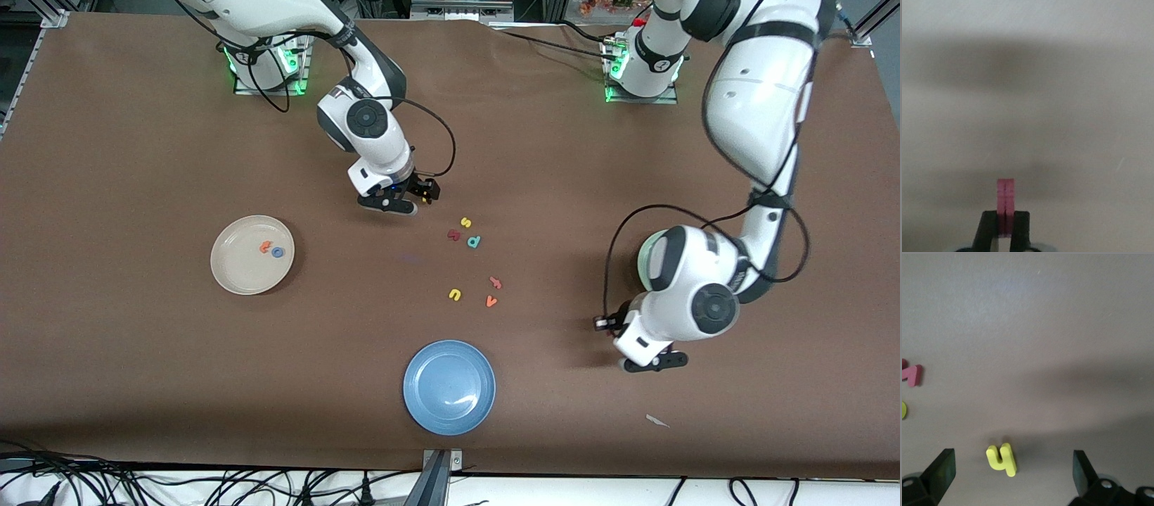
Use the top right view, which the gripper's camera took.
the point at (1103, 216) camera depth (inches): 9.7
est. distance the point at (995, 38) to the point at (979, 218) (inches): 5.1
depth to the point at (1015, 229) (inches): 5.6
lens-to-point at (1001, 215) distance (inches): 6.2
